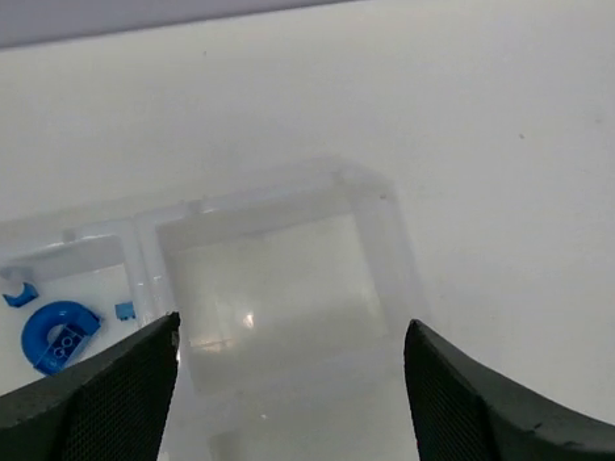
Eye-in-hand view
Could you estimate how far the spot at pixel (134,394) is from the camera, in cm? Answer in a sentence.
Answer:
From the viewpoint of this photo, the spot at pixel (134,394) is 11.2 cm away.
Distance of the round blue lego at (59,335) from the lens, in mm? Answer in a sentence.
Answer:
The round blue lego at (59,335) sits 327 mm from the camera.
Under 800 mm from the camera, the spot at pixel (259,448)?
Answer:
Yes.
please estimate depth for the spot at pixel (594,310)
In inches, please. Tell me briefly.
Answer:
The spot at pixel (594,310) sits 16.7 in from the camera.
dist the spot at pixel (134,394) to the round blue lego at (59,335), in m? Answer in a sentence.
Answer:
The distance separating the spot at pixel (134,394) and the round blue lego at (59,335) is roughly 0.248 m.
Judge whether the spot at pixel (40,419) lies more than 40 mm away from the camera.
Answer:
Yes.
